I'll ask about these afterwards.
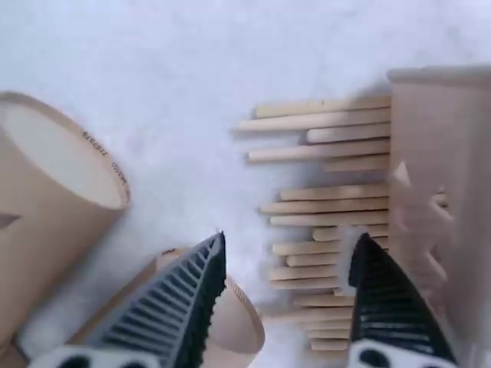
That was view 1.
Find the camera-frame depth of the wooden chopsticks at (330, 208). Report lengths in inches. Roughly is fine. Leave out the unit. 6
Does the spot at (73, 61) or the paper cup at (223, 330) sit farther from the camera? paper cup at (223, 330)
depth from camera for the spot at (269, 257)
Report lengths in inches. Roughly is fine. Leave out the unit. 6
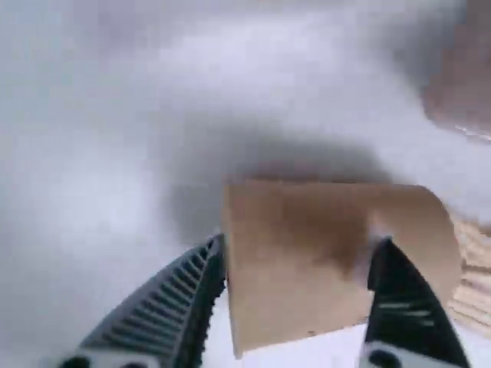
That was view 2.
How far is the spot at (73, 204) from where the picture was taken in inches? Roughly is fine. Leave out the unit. 7
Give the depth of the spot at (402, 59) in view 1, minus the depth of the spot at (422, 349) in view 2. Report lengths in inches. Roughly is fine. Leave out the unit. 2
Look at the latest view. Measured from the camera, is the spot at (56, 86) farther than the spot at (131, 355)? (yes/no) yes
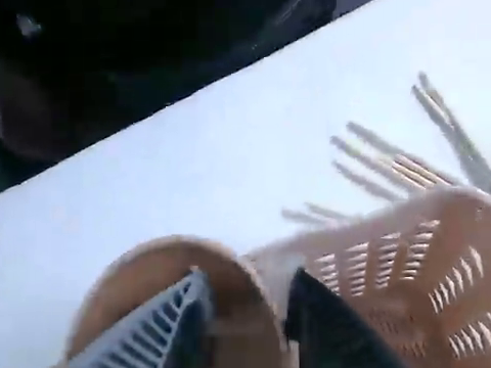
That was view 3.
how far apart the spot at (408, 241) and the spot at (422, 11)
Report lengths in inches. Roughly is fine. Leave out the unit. 10
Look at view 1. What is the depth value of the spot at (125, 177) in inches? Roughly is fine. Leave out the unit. 6
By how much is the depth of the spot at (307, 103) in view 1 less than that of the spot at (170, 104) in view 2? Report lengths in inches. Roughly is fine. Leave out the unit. 1
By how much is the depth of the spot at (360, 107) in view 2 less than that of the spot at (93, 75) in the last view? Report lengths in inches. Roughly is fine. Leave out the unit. 21
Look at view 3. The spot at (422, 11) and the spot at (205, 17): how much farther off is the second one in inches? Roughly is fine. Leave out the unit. 12
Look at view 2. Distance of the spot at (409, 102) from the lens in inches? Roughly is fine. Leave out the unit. 6
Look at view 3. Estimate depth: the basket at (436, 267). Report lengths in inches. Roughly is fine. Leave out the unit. 10
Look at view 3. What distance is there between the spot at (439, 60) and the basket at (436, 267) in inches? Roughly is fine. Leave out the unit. 8
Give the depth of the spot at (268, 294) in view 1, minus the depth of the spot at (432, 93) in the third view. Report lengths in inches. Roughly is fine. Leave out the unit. -8
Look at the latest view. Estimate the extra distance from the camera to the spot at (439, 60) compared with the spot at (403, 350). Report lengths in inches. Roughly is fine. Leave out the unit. 3
